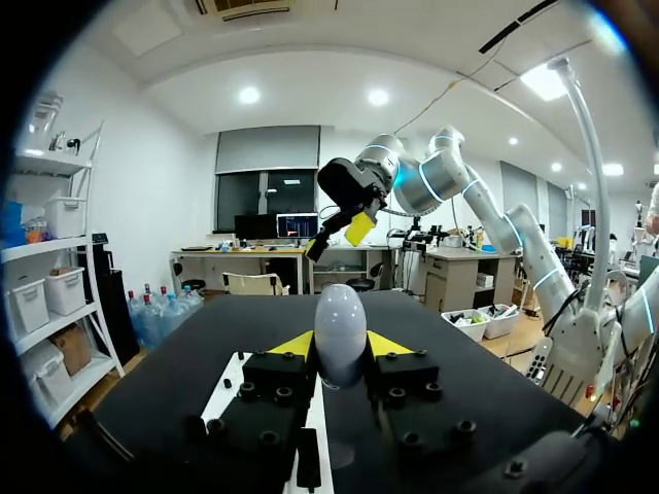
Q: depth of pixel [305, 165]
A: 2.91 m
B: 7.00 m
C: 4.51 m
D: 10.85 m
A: A
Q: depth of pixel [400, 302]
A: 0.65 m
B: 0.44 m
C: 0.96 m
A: A
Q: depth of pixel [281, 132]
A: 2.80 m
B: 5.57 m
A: A
